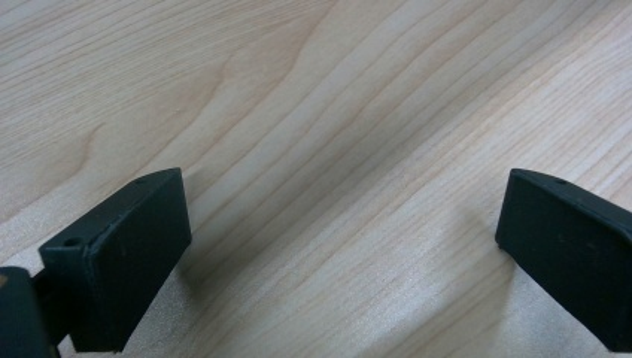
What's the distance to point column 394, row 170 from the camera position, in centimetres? 9 cm.
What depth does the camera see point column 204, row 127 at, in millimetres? 93 mm.
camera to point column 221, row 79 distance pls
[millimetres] 100 mm.
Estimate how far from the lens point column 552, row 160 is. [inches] 4 in.
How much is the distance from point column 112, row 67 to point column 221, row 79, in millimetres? 36 mm.
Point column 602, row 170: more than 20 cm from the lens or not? No.
